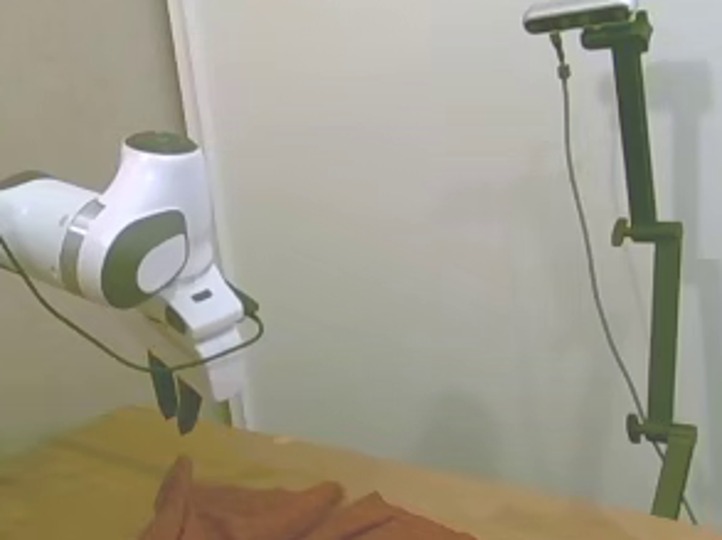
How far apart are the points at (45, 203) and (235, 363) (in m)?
0.242
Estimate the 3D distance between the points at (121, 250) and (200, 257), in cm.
13.2
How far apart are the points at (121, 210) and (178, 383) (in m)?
0.253
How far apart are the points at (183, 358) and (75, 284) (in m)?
0.172
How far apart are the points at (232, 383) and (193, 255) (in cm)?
13.5
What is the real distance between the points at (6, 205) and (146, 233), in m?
0.132
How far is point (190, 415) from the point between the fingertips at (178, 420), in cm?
2.7
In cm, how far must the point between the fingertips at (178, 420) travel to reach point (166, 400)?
3.0
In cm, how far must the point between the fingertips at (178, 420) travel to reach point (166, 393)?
4.0
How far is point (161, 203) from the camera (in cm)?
86.8
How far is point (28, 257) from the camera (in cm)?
86.6
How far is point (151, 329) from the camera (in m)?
1.021
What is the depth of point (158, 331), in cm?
100.8
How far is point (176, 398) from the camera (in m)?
1.049
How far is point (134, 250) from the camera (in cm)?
83.0
